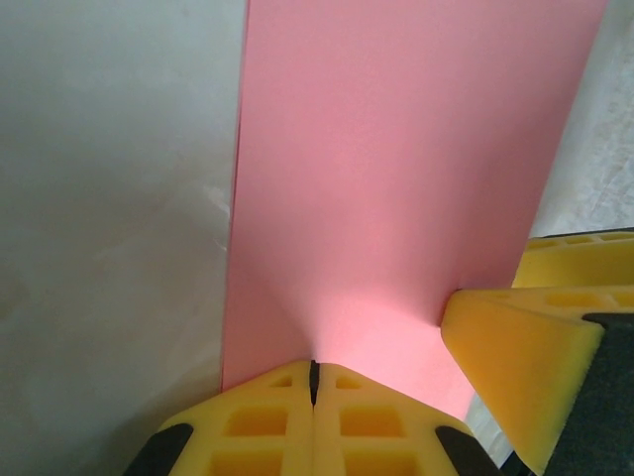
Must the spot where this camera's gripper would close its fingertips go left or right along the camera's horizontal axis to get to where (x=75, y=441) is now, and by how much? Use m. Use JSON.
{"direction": "left", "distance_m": 0.037}

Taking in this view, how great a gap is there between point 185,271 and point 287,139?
27 millimetres

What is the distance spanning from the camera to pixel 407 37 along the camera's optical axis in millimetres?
73

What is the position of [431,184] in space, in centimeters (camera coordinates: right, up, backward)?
(2.9, 1.3, -9.3)

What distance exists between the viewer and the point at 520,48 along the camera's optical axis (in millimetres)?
96

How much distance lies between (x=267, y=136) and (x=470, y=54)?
0.054 m

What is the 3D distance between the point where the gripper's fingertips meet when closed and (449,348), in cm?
4.6

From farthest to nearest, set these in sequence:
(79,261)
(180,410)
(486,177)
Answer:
(486,177) → (180,410) → (79,261)

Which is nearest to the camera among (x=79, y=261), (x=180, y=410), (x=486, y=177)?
(x=79, y=261)

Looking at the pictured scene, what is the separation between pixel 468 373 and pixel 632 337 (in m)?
0.041

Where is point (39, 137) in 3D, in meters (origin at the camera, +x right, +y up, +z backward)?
(-0.030, 0.011, -0.042)

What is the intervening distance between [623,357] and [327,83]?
76 millimetres

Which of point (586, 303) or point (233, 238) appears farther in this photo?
point (586, 303)

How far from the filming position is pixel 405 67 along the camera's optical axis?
75mm

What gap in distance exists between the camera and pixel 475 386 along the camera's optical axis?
0.101m

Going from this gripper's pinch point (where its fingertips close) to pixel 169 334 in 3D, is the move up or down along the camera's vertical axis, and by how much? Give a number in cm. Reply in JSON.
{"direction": "up", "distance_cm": 1.9}

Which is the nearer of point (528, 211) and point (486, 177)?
point (486, 177)

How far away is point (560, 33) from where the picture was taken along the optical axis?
10.3cm

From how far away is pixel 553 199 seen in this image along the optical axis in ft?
0.562

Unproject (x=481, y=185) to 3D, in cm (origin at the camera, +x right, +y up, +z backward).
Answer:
(4.7, 1.5, -10.6)

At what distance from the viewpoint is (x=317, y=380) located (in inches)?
3.17

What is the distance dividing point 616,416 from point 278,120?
0.086 m

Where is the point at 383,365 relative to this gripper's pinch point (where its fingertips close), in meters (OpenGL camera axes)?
(0.020, -0.001, -0.017)

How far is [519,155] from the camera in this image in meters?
0.112

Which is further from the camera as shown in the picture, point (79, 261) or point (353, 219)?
point (353, 219)

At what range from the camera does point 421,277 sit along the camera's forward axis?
0.106 m

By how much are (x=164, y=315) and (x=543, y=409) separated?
78mm
